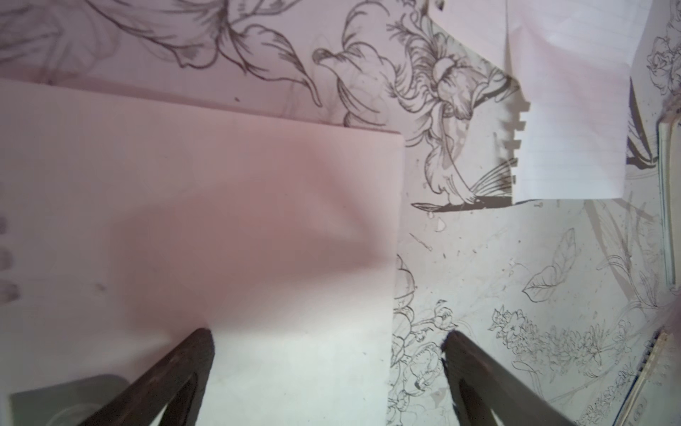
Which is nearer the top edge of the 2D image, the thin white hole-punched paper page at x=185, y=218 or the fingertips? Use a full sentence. The thin white hole-punched paper page at x=185, y=218 is nearer the top of the 2D image than the fingertips.
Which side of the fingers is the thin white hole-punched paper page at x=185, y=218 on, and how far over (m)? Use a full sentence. Laterally, the thin white hole-punched paper page at x=185, y=218 lies away from the gripper tips by 0.053 m to the left.
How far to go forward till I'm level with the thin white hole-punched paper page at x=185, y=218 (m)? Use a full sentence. Along the tool axis, the thin white hole-punched paper page at x=185, y=218 sits beyond the tool tip by 0.015 m.
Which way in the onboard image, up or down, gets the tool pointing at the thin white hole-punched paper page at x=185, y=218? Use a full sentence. In this camera frame, the fingers aim at the thin white hole-punched paper page at x=185, y=218 once they move up.
